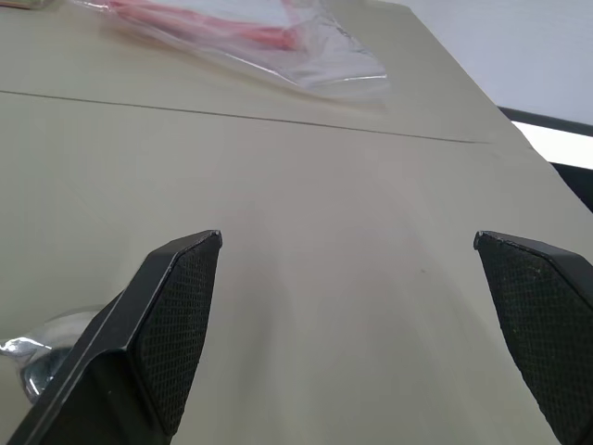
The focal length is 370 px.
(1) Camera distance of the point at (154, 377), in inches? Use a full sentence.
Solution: The camera is separated from the point at (154, 377) by 2.4 in.
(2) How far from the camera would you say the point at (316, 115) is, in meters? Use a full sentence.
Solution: The z-distance from the camera to the point at (316, 115) is 0.280 m.
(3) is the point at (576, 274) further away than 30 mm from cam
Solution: Yes.
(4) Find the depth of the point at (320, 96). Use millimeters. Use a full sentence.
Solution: The depth of the point at (320, 96) is 293 mm.
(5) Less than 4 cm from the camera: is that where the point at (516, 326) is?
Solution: No.
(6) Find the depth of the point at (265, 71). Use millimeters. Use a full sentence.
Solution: Relative to the camera, the point at (265, 71) sits at a depth of 293 mm.
